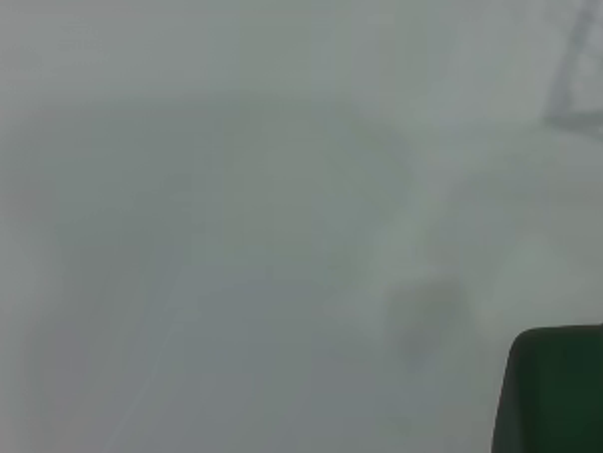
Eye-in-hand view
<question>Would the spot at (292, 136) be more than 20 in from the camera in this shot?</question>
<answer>No</answer>
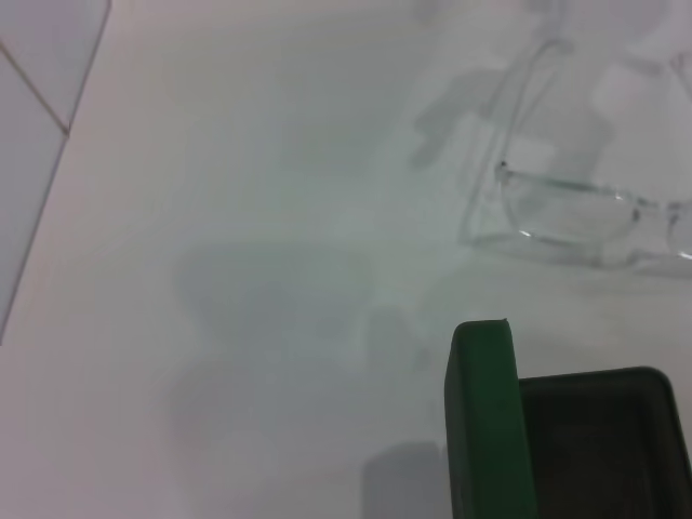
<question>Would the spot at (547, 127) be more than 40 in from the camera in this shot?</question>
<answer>No</answer>
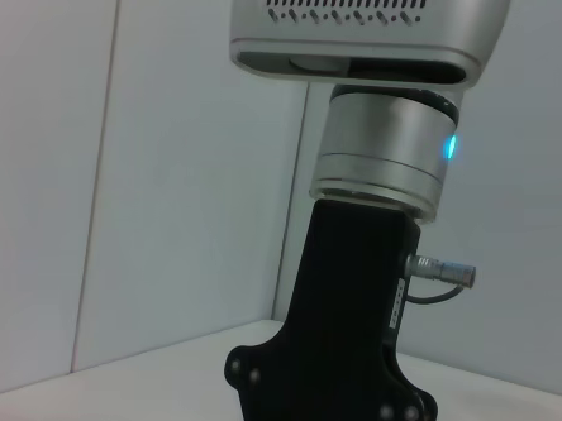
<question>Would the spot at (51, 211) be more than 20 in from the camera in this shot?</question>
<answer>Yes</answer>
